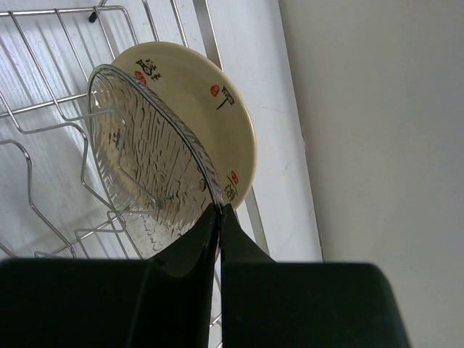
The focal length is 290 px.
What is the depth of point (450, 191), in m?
0.418
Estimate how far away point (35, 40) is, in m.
0.225
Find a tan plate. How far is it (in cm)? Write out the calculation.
Position in the image: (200, 94)
Edge pixels: (148, 43), (254, 174)
Size in the image = √((254 - 148)² + (174 - 43)²) = 169 px
Real size ≈ 11.9 cm
Depth = focal length × real size / size in the image = 290 × 11.9 / 169 = 20.4 cm
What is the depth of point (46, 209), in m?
0.239
